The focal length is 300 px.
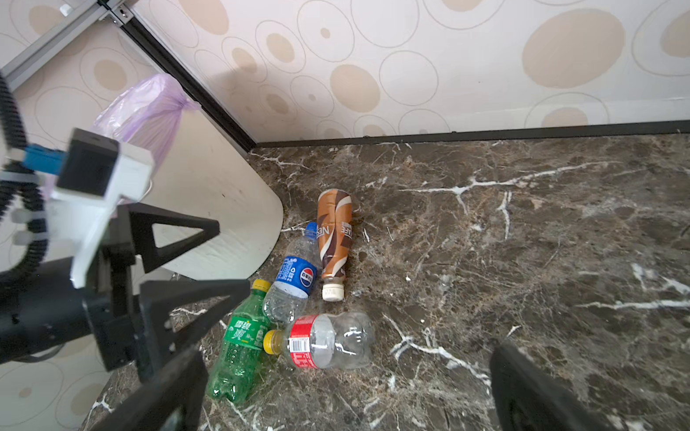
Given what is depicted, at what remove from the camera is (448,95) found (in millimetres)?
486

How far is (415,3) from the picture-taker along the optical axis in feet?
1.256

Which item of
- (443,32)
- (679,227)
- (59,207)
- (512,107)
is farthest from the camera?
(512,107)

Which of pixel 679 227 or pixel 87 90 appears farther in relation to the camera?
pixel 87 90

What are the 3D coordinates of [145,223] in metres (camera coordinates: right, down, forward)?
(-0.184, 0.006, 0.276)

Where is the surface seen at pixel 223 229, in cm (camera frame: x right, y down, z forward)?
(-20.0, 2.1, 49.3)

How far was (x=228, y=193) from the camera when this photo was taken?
48.7 centimetres

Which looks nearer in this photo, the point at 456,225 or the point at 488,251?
the point at 488,251

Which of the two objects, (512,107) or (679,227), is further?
(512,107)

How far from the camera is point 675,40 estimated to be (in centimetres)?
30.7

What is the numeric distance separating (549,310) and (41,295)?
0.443 m

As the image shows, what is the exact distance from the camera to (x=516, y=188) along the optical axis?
0.408 metres

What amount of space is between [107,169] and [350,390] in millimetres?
347

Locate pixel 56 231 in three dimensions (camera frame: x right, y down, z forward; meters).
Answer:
(-0.180, 0.009, 0.187)

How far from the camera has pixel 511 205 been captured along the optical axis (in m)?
0.400

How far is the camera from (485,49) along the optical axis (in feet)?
1.306

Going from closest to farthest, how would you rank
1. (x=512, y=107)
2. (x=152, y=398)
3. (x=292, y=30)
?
(x=152, y=398)
(x=512, y=107)
(x=292, y=30)

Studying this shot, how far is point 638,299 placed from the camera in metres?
0.294

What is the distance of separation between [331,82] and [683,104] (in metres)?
0.508

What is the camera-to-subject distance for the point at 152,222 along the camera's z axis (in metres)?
0.278

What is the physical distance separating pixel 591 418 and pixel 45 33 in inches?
33.15

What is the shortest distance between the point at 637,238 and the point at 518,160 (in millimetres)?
160

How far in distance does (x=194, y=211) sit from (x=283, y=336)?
216 millimetres
